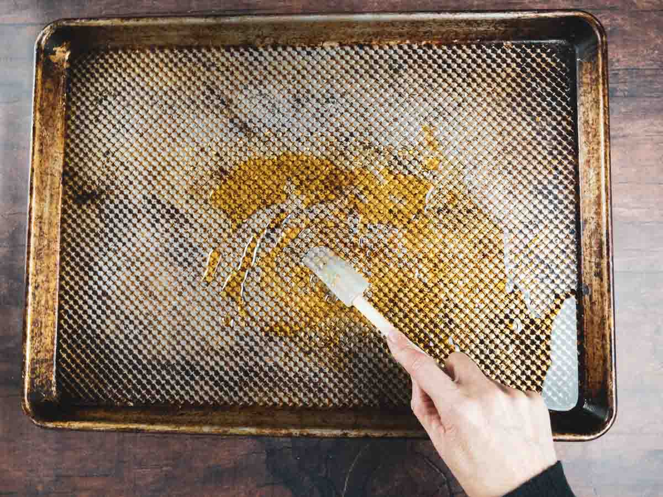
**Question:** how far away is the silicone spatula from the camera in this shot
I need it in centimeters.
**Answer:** I'd say 42.3cm.

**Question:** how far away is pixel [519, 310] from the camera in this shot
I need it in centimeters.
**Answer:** I'd say 43.9cm.

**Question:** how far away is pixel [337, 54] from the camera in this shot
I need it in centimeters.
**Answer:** I'd say 45.6cm.

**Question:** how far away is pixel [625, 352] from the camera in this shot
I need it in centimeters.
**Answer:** I'd say 44.3cm.

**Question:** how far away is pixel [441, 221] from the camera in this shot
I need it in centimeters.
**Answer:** I'd say 44.3cm.

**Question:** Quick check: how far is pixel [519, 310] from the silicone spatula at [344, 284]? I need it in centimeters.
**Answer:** The distance is about 14.2cm.

